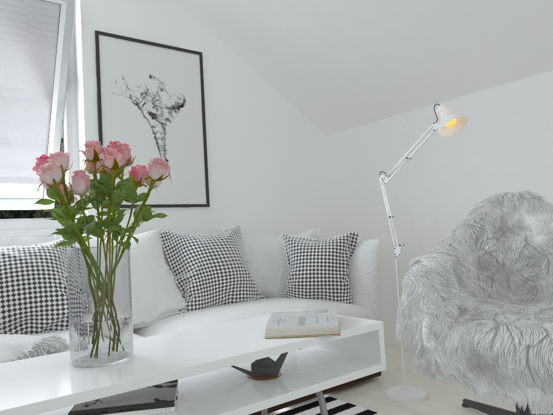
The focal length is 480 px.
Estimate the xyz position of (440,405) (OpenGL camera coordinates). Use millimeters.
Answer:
(756, -910, -2209)

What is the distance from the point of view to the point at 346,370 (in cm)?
154

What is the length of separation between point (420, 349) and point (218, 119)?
2.20 m

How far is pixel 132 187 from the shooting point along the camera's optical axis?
1399 millimetres

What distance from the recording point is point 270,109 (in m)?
3.65

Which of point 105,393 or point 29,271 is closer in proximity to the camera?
point 105,393

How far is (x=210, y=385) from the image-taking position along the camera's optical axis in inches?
58.1

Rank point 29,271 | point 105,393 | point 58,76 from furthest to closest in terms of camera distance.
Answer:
point 58,76
point 29,271
point 105,393

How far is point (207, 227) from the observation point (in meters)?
3.24

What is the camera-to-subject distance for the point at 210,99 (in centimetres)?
334

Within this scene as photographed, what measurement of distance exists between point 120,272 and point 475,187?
235 centimetres

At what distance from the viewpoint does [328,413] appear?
2.18m

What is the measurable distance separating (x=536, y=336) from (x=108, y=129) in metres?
2.45

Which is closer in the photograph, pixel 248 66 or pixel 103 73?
pixel 103 73

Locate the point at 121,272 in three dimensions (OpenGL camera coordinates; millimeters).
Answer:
(-413, -172, -1275)

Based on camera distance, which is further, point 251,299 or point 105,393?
point 251,299

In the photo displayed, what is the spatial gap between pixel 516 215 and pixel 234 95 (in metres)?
2.07

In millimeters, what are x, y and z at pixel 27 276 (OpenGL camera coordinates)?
(-1092, -304, -2098)

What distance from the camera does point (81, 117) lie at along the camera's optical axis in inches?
113

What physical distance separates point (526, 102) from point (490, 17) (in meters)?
0.55

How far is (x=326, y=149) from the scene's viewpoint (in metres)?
3.97

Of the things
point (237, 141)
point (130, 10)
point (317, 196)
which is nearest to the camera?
point (130, 10)

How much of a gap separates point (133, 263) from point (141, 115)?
107 centimetres
